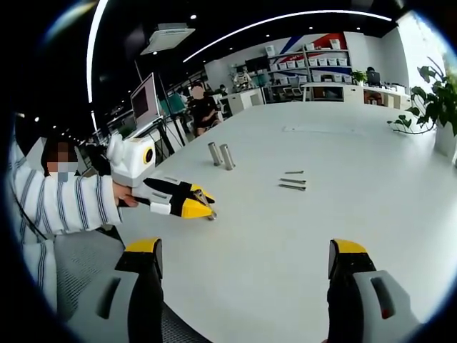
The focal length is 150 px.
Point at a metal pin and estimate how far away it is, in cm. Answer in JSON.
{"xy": [224, 148], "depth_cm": 35.4}
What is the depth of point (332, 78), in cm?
333.0
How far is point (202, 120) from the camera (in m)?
2.17
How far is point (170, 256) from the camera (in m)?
0.21
